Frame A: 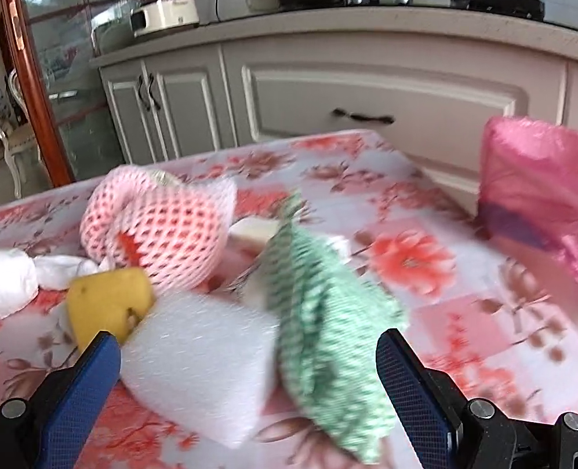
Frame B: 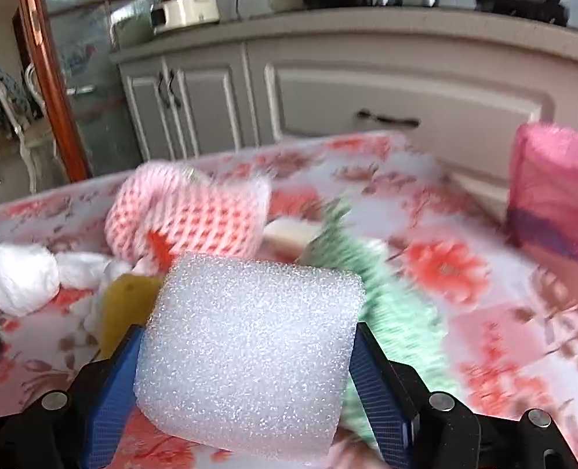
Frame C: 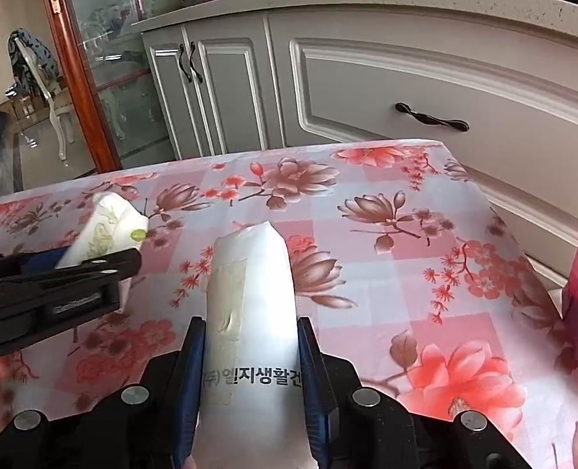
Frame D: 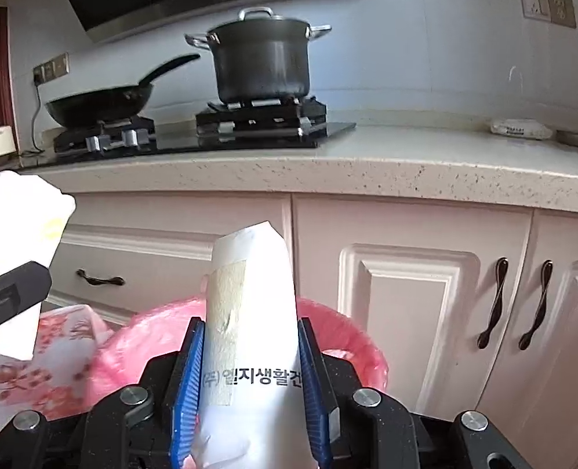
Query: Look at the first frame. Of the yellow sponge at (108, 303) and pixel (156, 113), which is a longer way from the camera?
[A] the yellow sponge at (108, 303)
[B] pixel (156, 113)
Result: [B]
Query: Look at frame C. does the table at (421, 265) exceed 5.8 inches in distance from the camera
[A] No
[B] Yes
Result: [B]
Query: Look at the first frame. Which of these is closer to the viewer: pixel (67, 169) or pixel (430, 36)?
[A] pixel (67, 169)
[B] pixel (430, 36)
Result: [B]
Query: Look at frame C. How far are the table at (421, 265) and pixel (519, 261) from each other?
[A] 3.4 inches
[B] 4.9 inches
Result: [A]
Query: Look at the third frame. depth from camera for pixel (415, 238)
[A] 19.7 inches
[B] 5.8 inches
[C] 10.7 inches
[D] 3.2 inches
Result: [C]
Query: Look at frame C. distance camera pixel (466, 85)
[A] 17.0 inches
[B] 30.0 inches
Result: [A]
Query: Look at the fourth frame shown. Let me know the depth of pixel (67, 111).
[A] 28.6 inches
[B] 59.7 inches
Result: [A]
